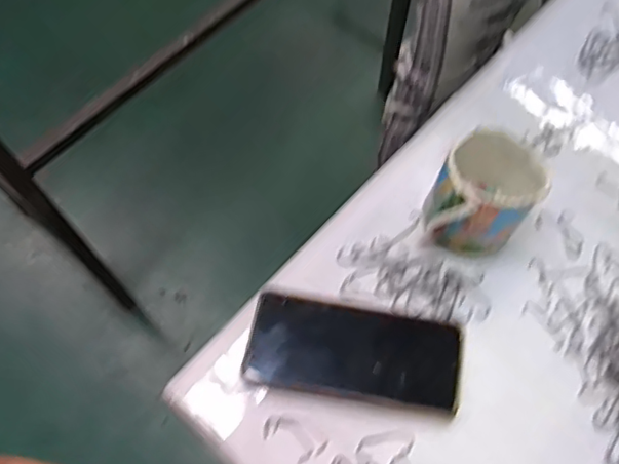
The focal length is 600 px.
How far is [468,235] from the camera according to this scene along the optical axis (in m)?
0.49

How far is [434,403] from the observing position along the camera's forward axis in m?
0.46

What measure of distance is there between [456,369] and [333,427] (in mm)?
108

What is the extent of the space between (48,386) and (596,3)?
122.6cm

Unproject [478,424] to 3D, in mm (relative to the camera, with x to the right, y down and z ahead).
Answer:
(130, 147, 453)

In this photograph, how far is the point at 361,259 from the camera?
1.709 feet

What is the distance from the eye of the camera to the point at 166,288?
4.541ft

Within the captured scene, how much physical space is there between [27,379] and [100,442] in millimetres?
220

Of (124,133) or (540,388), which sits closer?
(540,388)

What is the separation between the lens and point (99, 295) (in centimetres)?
139.1

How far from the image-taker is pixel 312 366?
473 mm

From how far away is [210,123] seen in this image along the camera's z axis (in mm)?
1527

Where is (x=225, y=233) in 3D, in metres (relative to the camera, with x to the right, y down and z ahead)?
(-0.201, 0.004, 1.443)

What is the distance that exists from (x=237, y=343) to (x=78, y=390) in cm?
93.7

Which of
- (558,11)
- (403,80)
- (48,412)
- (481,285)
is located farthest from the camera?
(48,412)

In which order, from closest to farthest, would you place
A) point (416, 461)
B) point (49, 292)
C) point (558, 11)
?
point (416, 461) < point (558, 11) < point (49, 292)

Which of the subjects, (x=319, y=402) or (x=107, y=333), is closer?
(x=319, y=402)

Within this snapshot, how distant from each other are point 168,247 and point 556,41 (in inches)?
40.17

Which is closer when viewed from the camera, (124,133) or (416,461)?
(416,461)

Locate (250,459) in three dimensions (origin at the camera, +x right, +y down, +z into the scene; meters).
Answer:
(-0.044, 0.171, 0.453)

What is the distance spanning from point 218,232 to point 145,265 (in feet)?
0.60

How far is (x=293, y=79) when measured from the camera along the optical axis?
1.58 m

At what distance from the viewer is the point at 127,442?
48.69 inches
